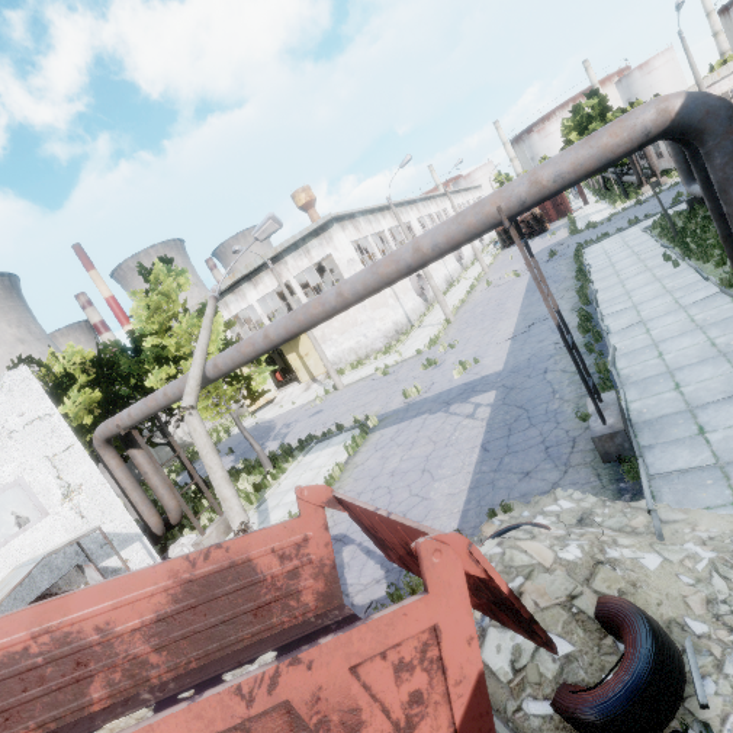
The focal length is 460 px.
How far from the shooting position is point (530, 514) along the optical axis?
8.55m

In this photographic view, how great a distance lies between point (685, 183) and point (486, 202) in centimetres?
2199

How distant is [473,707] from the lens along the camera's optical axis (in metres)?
3.72

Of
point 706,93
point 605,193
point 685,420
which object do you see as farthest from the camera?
point 605,193

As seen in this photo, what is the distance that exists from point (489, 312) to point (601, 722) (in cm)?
2440

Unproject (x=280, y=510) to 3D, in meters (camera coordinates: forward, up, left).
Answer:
(15.17, -4.78, 2.88)

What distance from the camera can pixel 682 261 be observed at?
17902 millimetres

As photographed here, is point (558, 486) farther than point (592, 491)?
Yes

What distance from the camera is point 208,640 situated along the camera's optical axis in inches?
220

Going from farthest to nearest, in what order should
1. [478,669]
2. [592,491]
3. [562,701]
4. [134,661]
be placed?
[592,491], [134,661], [562,701], [478,669]

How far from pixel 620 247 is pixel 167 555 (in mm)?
25882

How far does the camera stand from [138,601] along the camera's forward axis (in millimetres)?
5277

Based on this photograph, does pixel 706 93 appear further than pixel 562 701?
Yes

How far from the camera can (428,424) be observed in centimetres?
1560

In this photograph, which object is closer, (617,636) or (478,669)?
(478,669)

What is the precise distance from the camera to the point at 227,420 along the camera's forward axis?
146 ft

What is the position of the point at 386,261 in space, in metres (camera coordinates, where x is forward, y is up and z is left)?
(9.15, 2.03, -0.37)

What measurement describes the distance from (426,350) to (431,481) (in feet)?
51.4

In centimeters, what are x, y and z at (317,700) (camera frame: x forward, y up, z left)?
(314, -231, 35)

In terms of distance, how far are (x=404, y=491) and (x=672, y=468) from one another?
597cm

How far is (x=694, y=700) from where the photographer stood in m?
4.67

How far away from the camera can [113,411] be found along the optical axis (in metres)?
18.7

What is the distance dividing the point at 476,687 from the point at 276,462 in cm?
1666
